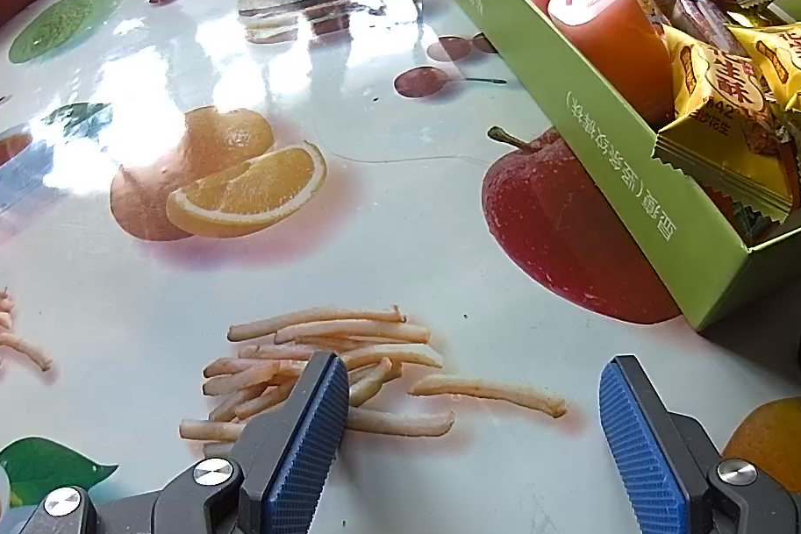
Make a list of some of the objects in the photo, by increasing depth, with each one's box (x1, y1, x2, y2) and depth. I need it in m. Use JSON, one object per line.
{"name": "yellow snack packet", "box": [654, 27, 800, 222], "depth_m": 0.123}
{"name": "yellow snack packet", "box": [726, 4, 791, 30], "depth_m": 0.203}

